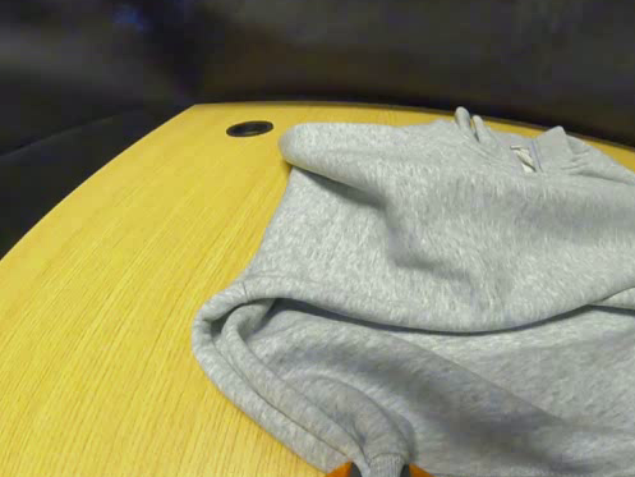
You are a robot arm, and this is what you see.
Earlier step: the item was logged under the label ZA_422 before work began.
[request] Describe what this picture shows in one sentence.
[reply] A light grey garment lies partly folded on a yellow wood-grain table with a dark background behind it, and the orange and black tips of a gripper show at the bottom edge.
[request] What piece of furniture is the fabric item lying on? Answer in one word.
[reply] Table
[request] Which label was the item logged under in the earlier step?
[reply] ZA_422
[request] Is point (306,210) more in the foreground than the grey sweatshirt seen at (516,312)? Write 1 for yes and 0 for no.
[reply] 0
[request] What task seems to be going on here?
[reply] Folding a garment
